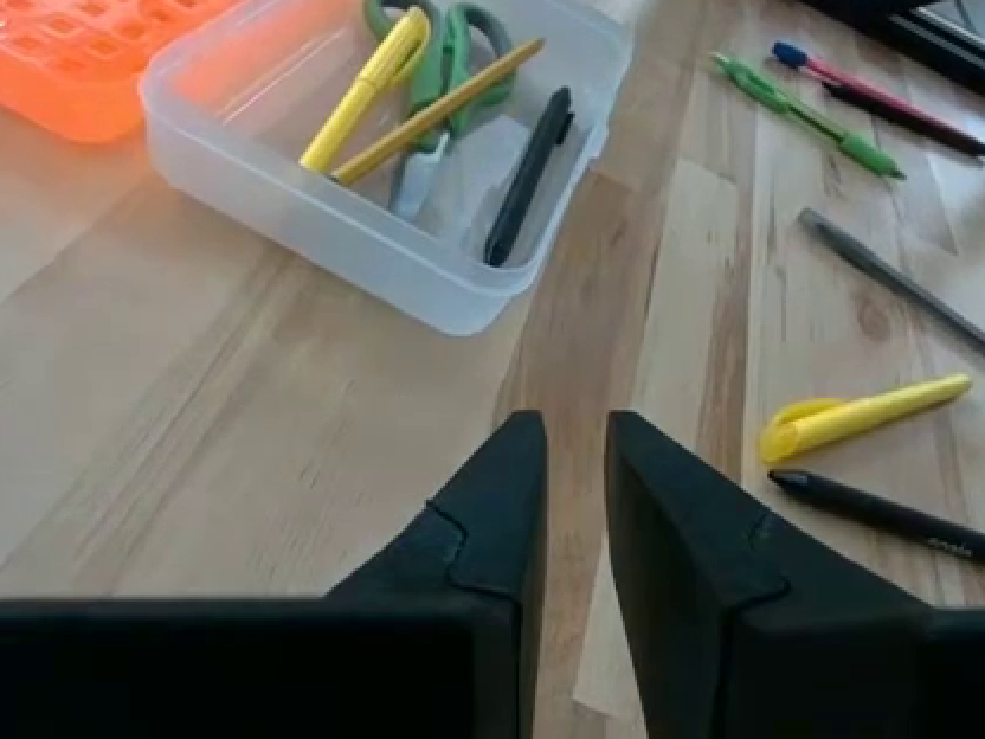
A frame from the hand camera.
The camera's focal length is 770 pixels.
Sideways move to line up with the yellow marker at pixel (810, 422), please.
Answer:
Right by 9.7 centimeters.
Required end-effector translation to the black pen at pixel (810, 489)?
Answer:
Right by 9.1 centimeters, down by 8.9 centimeters, forward by 13.0 centimeters.
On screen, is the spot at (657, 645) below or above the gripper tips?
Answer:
Below.
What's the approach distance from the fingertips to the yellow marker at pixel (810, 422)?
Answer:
15.2 centimeters.
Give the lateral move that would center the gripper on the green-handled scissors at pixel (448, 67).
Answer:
Left by 4.0 centimeters.
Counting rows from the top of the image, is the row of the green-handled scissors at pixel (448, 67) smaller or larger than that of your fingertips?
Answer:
Smaller.
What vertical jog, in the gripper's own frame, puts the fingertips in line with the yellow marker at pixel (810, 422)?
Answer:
Down by 7.5 centimeters.
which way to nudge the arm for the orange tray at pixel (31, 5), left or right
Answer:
Left.
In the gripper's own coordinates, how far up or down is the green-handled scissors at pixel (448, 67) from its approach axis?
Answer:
Up by 4.4 centimeters.
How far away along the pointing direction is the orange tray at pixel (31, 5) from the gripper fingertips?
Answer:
20.4 centimeters.
